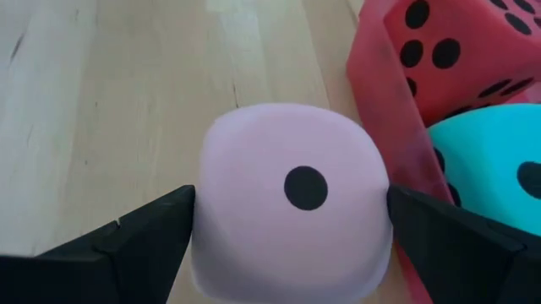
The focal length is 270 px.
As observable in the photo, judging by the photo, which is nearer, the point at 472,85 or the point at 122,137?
the point at 472,85

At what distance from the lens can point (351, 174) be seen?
0.109 meters

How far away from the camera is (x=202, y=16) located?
0.793ft

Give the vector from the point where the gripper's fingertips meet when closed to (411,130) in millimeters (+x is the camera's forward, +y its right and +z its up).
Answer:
(42, 68, 29)

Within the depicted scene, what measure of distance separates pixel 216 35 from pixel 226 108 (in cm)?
7.3

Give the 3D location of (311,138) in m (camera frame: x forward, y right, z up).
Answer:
(0.112, 0.017, 0.005)

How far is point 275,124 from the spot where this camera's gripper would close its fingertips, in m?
0.030

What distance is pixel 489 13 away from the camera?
0.472 ft

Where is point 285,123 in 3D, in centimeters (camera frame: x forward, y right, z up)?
(11.2, 0.6, 1.1)

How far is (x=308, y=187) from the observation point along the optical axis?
0.104m

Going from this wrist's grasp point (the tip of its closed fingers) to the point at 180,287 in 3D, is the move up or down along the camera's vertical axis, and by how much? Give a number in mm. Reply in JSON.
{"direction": "down", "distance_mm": 60}

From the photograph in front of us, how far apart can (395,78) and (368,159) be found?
3.05 inches

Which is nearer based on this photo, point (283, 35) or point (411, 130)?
point (411, 130)

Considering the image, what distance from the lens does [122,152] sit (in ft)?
0.603

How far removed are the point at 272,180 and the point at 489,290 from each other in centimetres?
6.8

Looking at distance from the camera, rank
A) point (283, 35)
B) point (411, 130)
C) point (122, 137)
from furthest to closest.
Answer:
point (283, 35)
point (122, 137)
point (411, 130)

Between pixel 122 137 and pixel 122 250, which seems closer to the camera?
pixel 122 250

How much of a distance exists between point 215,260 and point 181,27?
208 mm

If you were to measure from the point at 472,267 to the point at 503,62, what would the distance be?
0.135 m

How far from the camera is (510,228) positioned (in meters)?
0.069

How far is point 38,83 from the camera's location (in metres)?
0.197

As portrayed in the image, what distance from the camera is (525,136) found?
124mm

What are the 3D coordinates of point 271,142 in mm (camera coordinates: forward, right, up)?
(109, 1, 3)

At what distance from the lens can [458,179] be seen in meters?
0.129

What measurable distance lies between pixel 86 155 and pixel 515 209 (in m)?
0.233

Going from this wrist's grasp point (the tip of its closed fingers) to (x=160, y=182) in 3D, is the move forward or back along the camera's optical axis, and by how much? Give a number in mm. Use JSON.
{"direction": "forward", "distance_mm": 69}

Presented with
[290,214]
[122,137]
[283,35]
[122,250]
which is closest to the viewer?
[122,250]
